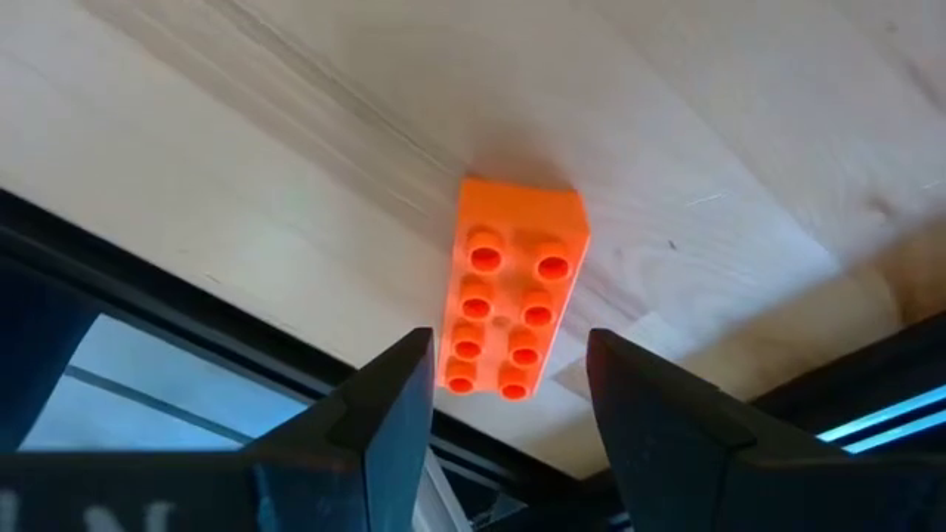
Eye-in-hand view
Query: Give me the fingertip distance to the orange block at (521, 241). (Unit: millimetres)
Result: My estimate: 30 millimeters.
